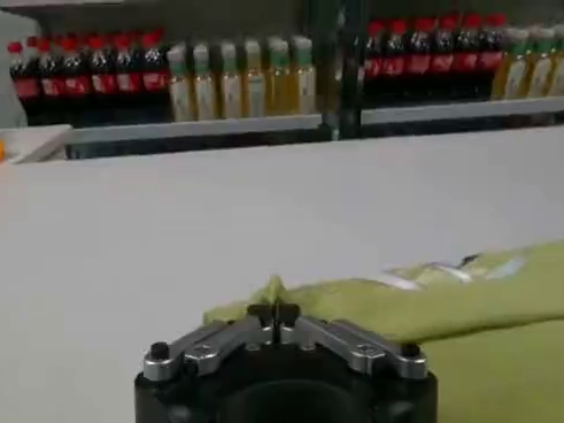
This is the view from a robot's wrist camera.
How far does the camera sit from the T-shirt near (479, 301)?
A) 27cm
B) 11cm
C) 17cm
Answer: A)
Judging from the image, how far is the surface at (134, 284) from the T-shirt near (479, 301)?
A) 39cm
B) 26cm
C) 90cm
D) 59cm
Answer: B)
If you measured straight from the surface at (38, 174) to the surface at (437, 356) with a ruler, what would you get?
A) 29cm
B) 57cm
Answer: B)
